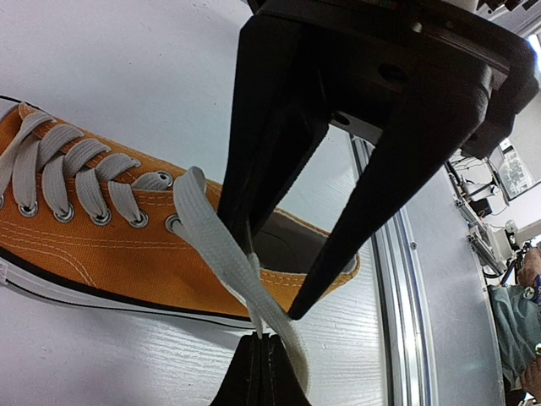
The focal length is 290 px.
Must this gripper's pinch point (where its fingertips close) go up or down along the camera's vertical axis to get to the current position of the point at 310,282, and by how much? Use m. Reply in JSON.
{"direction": "up", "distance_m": 0.026}

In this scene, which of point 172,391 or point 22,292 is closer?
point 22,292

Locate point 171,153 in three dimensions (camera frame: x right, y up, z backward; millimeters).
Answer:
(-69, 33, -206)

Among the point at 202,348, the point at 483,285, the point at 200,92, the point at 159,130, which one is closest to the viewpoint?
the point at 202,348

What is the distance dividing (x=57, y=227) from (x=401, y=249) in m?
0.362

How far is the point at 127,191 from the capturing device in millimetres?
108

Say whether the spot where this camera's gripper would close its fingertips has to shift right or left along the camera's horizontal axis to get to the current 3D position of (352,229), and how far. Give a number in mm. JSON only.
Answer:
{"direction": "right", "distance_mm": 23}

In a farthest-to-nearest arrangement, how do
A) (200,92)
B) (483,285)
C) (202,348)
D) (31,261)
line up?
(483,285), (200,92), (202,348), (31,261)

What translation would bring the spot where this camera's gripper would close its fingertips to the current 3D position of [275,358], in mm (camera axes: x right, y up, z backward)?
(3, 6, 19)

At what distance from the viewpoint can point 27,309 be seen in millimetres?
102

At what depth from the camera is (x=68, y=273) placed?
10.1 centimetres

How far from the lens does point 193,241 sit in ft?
0.290

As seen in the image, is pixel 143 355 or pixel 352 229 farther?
pixel 143 355

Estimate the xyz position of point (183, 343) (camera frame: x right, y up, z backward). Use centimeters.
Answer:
(-4.6, -8.3, -14.6)

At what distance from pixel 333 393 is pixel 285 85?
0.220 meters

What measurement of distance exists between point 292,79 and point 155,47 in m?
0.240

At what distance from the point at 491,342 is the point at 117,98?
2.659ft

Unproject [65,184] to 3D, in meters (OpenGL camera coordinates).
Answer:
(-0.083, 0.005, -0.102)

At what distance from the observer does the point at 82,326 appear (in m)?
0.117

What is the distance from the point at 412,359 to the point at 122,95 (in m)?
0.377

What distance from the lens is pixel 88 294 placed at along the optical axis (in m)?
0.107

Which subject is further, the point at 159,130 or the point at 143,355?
the point at 159,130

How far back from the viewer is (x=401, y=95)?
0.062m

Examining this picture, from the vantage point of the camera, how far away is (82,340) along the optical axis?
0.113 metres

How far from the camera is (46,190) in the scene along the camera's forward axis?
9.6 cm

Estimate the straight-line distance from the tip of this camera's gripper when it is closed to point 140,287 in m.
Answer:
0.061

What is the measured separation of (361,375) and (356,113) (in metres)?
0.224
